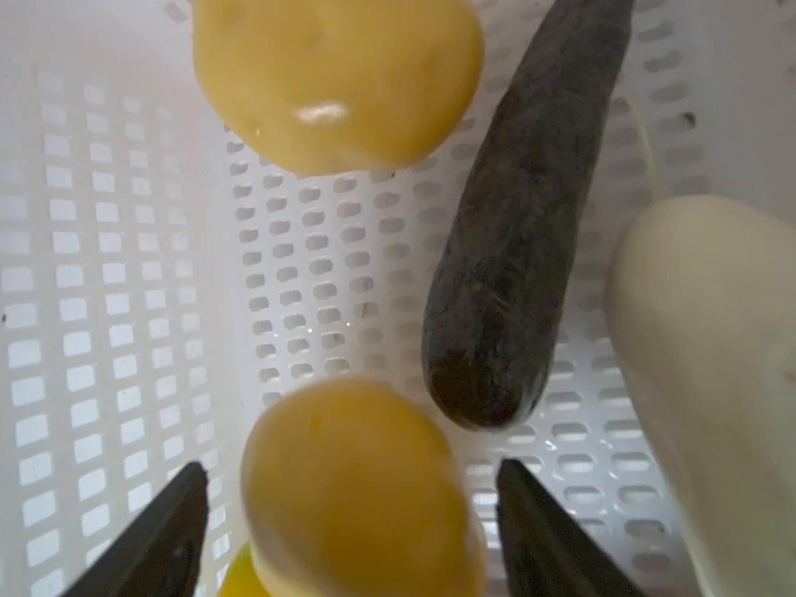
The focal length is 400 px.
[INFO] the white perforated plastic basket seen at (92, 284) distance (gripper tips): 9.9 cm
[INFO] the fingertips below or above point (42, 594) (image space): above
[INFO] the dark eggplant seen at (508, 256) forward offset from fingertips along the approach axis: 3.4 cm
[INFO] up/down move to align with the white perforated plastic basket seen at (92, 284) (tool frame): up: 2.2 cm
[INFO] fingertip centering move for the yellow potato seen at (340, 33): left: 0.2 cm, up: 8.9 cm
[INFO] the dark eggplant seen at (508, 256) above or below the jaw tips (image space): above
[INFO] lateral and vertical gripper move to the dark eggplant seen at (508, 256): right: 4.3 cm, up: 3.9 cm
